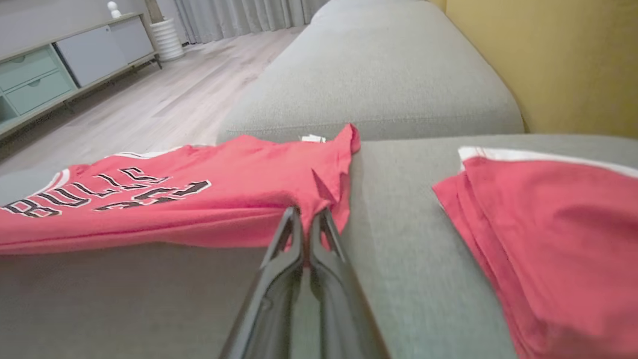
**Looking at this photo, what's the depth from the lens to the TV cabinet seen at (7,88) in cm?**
approx. 155.1 centimeters

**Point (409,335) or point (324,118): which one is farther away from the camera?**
point (324,118)

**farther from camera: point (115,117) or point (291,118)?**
point (115,117)

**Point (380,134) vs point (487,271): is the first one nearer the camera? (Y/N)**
N

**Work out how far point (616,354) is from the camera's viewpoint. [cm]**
approx. 12.6 centimeters

